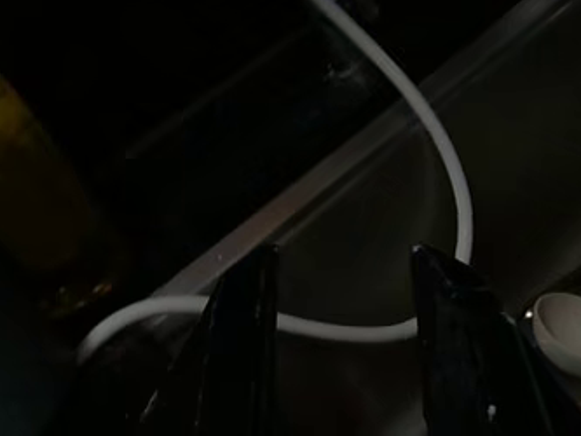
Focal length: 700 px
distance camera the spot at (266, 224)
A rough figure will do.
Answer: About 46cm.
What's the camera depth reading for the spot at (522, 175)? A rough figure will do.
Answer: About 54cm.
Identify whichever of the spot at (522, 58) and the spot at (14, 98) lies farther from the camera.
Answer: The spot at (522, 58).
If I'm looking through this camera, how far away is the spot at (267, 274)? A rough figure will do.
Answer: About 10cm.
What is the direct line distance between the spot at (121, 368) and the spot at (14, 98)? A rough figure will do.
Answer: About 18cm.
